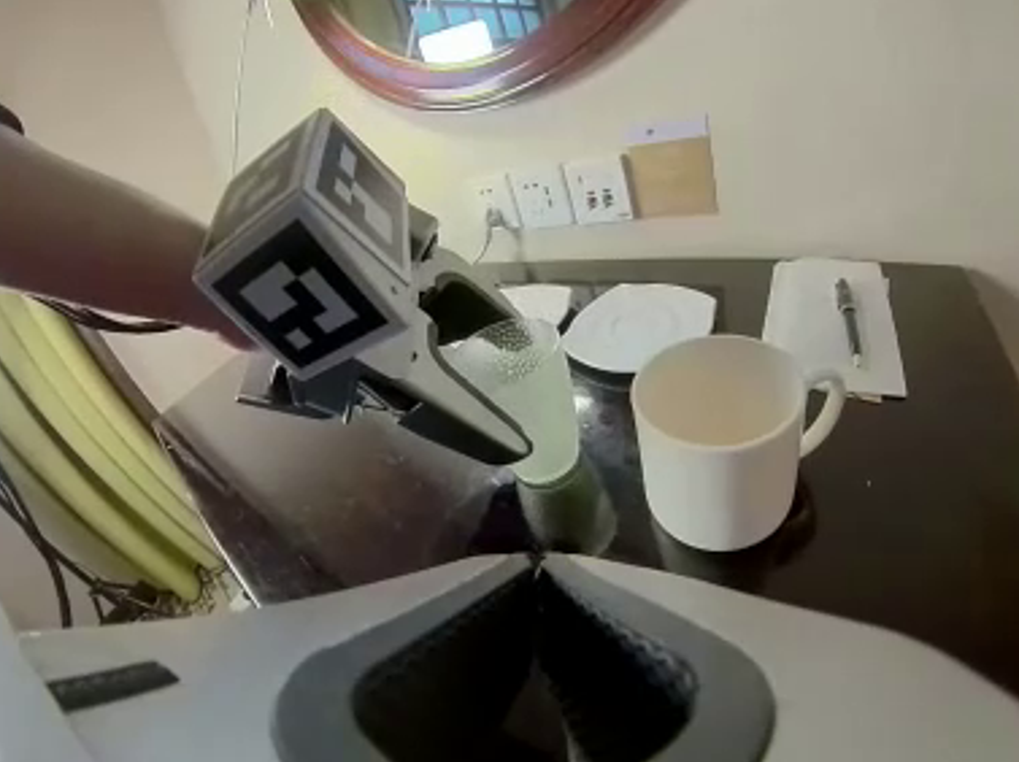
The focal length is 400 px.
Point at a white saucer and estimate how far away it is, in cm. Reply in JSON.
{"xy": [625, 325], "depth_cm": 40.1}
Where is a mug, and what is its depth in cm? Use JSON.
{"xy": [720, 403], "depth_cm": 21.7}
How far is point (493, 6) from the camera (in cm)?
42.7
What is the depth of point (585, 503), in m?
0.256
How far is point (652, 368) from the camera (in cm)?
21.1
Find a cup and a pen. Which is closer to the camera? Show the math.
Cup: pixel (528, 398), depth ≈ 23.0 cm
Pen: pixel (847, 301), depth ≈ 32.2 cm
Comparison: 23.0 < 32.2
Closer to the camera: cup
